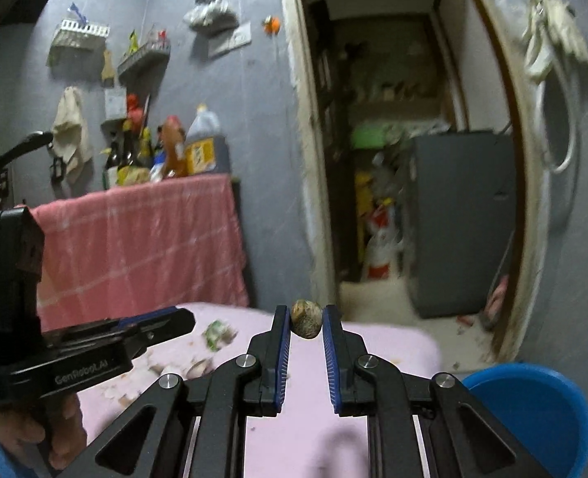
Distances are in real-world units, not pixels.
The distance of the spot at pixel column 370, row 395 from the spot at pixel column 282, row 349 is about 3.7 cm.
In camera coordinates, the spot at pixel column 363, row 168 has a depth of 161.2 cm.
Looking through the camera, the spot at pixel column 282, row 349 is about 8.6 cm away.
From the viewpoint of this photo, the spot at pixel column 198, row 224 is 58.5 cm away.
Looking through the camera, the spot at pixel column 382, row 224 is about 154.2 cm away.
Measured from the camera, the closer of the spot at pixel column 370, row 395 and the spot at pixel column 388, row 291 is the spot at pixel column 370, row 395.
